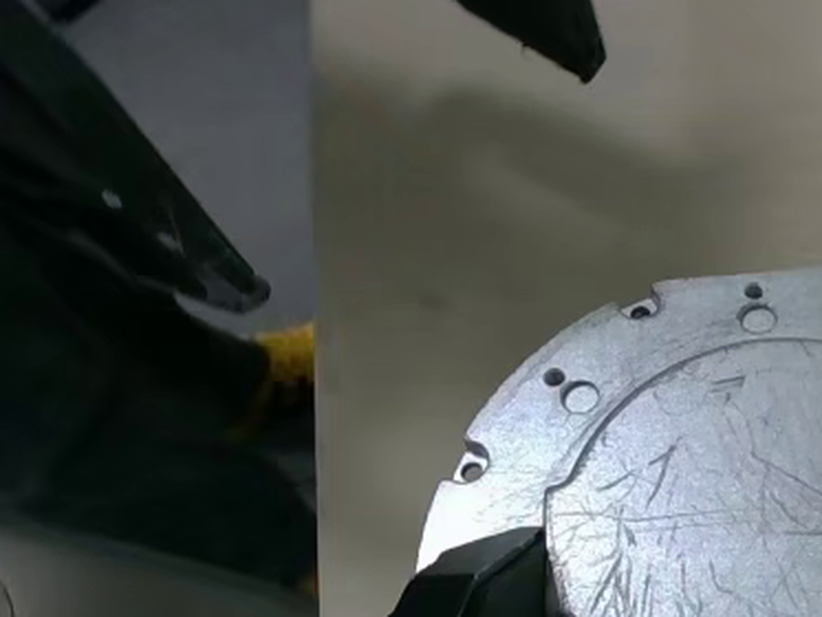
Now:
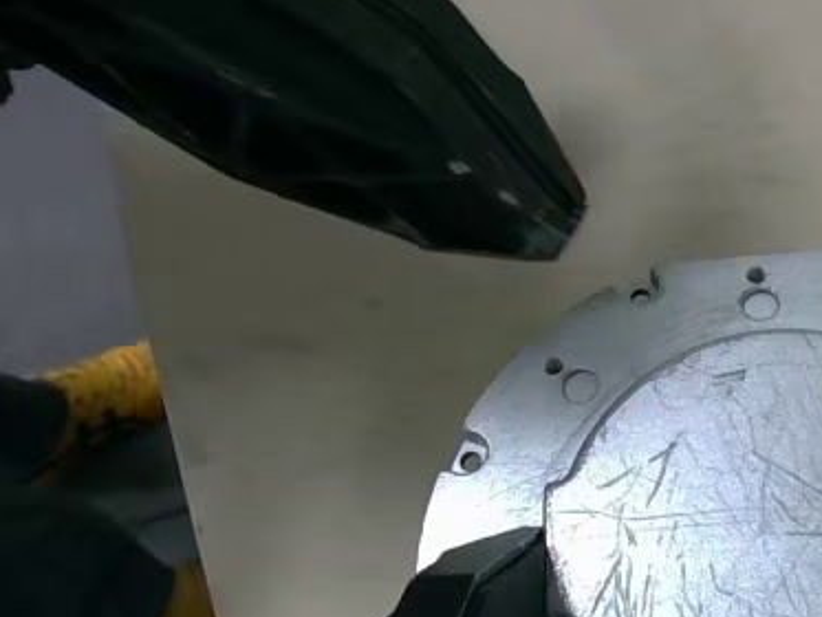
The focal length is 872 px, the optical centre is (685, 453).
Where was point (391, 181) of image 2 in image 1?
moved
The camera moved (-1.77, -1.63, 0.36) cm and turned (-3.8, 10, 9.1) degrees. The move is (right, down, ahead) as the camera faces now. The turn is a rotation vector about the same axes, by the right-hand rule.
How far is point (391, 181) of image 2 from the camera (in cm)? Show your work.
Same point in image 1: it moved, so can't triangulate
Depth by eye ≈ 10.4 cm
